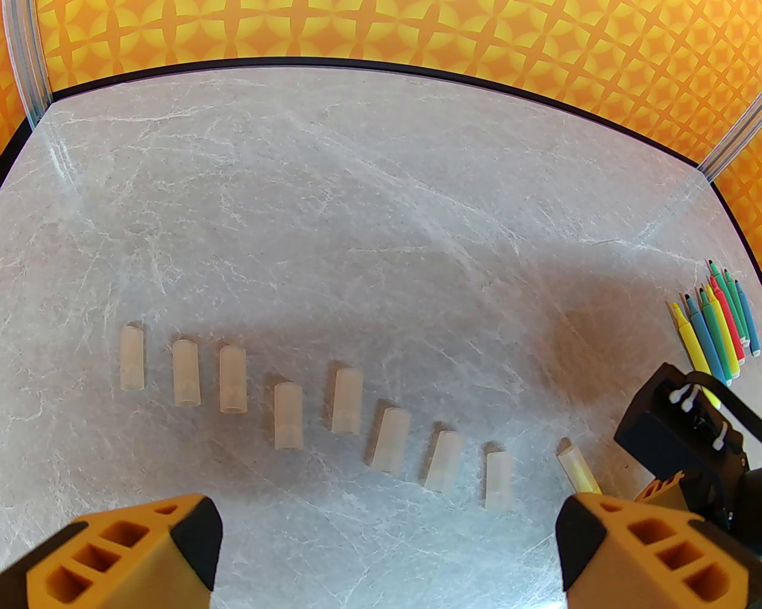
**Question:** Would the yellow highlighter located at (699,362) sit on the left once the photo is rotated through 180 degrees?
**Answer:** yes

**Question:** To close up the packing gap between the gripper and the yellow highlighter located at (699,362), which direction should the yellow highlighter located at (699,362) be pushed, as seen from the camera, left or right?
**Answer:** left

